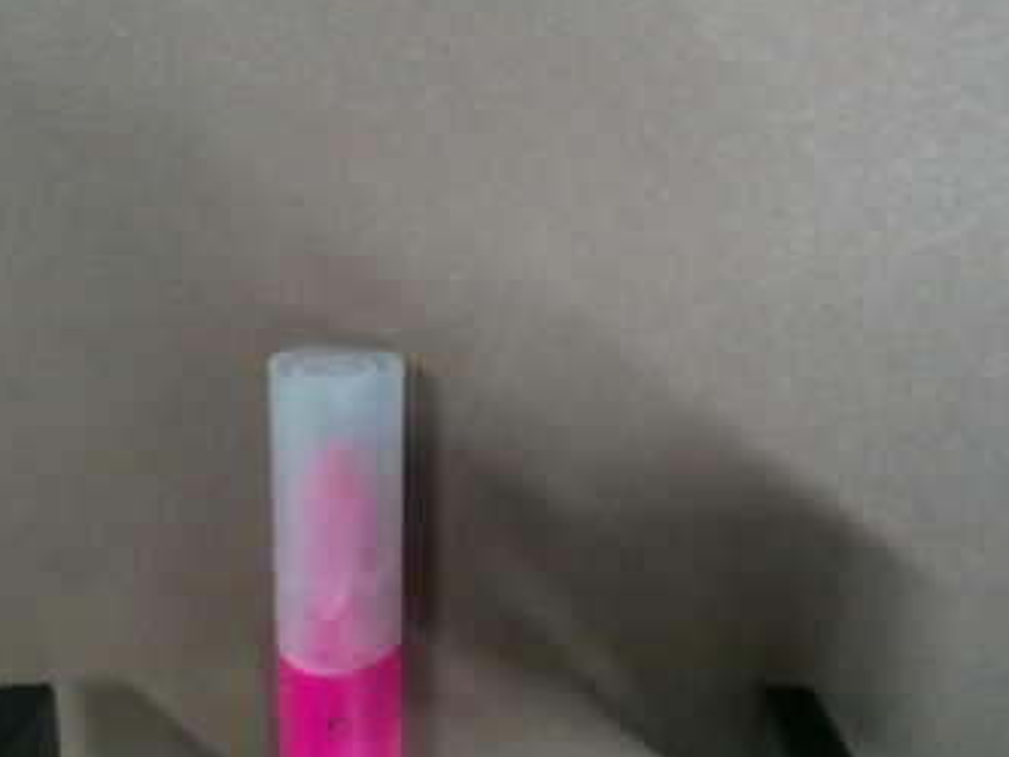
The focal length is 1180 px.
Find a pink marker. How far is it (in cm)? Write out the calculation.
Pixel: (335, 396)
Endpoints: (278, 690), (399, 690)
Span in pixels = 399 - 278 = 121 px
Physical span ≈ 1.5 cm
Distance from the camera = focal length * physical span / span in pixels = 1180 * 1.5 / 121 = 14.6 cm
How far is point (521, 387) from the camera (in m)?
0.138
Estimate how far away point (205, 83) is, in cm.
13.4
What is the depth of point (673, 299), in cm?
13.4
